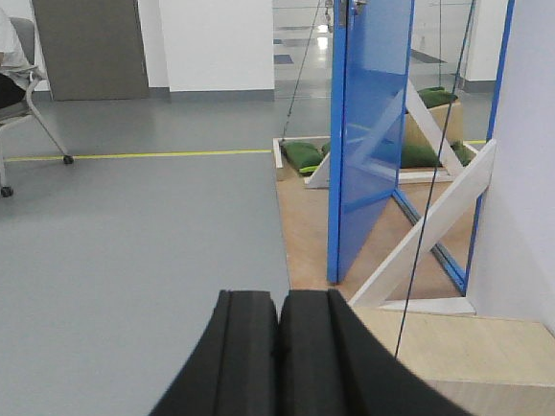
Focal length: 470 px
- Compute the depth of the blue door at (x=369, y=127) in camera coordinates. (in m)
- 1.772m.
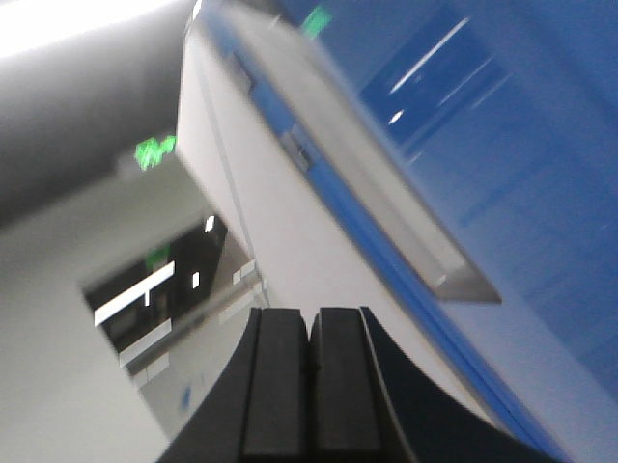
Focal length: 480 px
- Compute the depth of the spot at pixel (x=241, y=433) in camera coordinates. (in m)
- 0.073m.
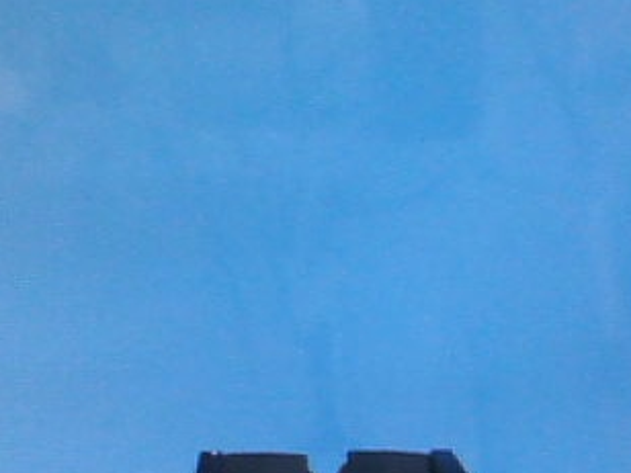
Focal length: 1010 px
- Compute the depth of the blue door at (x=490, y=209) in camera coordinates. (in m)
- 0.345m.
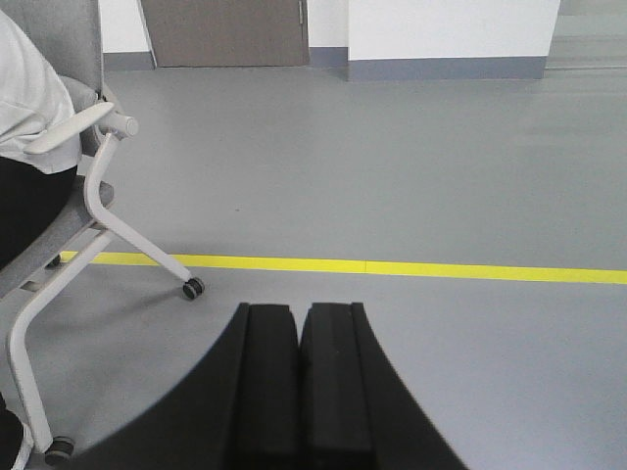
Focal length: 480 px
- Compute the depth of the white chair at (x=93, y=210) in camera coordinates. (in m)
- 0.963m.
